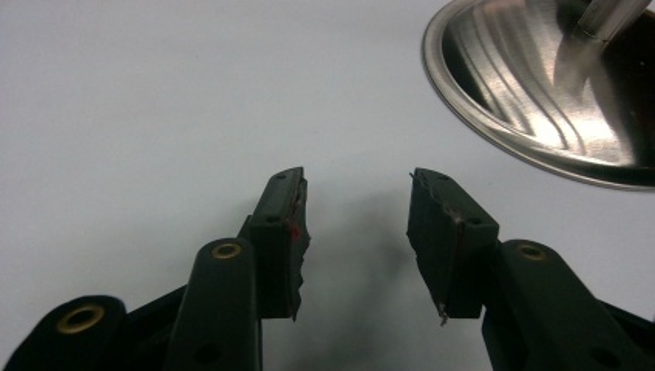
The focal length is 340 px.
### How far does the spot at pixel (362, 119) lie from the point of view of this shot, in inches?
Roughly 5.8 in.

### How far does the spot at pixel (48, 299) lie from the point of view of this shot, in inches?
Roughly 4.2 in.

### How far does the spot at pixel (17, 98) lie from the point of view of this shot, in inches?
Roughly 6.1 in.

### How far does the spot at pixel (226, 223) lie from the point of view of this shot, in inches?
Roughly 4.7 in.

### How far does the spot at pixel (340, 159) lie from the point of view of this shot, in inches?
Roughly 5.3 in.

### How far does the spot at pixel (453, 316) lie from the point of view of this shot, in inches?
Roughly 2.8 in.

